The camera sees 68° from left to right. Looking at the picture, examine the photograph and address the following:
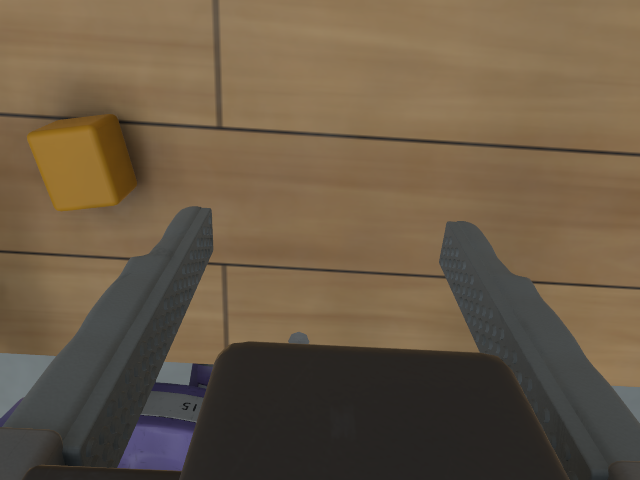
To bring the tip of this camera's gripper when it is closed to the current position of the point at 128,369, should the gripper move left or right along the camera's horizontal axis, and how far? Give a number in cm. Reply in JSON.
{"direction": "left", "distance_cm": 4.0}

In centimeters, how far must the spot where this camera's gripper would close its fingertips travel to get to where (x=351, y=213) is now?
23.0

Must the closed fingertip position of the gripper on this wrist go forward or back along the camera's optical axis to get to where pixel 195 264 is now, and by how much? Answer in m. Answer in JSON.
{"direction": "back", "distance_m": 0.025}

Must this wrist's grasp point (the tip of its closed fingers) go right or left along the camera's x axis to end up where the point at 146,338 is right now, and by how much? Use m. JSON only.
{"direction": "left", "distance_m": 0.041}

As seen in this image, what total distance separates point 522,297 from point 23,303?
17.98 inches

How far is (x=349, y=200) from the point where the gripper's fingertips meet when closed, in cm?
22.6

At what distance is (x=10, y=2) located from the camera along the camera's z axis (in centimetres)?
32.9

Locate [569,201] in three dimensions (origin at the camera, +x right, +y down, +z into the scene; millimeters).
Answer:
(204, -32, 390)

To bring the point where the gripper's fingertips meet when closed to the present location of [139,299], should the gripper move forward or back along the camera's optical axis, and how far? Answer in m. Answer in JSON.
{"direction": "back", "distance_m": 0.058}

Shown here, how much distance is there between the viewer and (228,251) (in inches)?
16.27

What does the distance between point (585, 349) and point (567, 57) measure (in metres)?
0.274

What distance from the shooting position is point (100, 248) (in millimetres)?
413

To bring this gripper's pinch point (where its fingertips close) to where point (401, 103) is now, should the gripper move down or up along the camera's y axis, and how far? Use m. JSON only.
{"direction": "up", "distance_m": 0.101}

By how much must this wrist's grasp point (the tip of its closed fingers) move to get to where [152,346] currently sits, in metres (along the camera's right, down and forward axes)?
(-0.040, 0.025, -0.063)

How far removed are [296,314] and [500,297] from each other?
33.2 cm

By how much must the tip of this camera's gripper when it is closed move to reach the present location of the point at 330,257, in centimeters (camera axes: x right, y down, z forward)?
(0.6, 1.7, 24.6)

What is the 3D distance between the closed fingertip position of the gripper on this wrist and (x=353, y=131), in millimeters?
215

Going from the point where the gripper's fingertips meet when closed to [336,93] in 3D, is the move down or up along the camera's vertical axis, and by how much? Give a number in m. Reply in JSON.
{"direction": "up", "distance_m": 0.107}

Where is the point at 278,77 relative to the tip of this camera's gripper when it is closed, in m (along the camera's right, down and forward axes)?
(-0.033, -0.118, 0.180)

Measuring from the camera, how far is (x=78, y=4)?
0.329 meters
